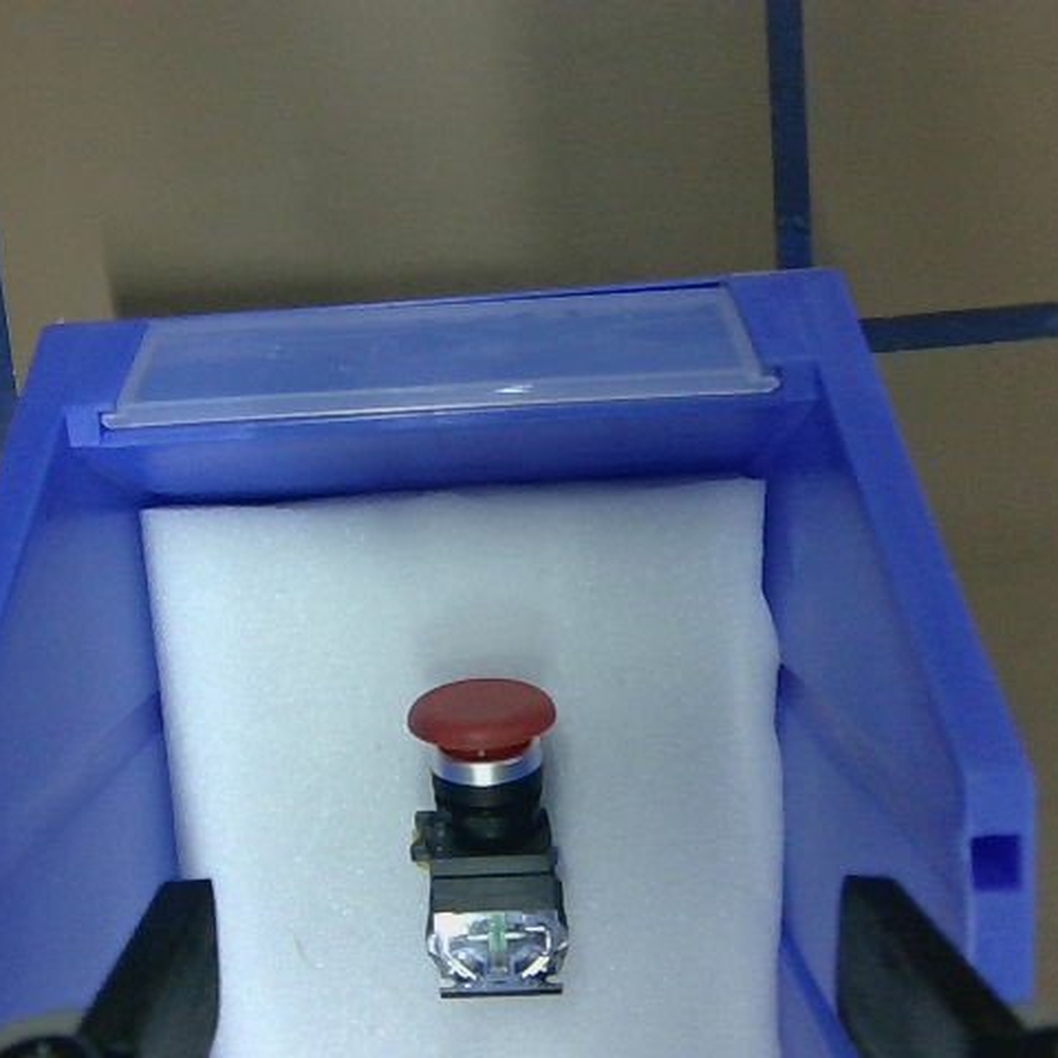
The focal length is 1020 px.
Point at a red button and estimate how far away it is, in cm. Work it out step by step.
Position in the image: (468, 717)
Opposite edges: (408, 719), (554, 719)
Span in pixels = 554 - 408 = 146 px
Real span ~ 3.7 cm
Distance from the camera = focal length * real span / span in pixels = 1020 * 3.7 / 146 = 25.8 cm
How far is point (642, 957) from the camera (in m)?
0.295
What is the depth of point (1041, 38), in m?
0.284
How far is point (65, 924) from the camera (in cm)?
23.0
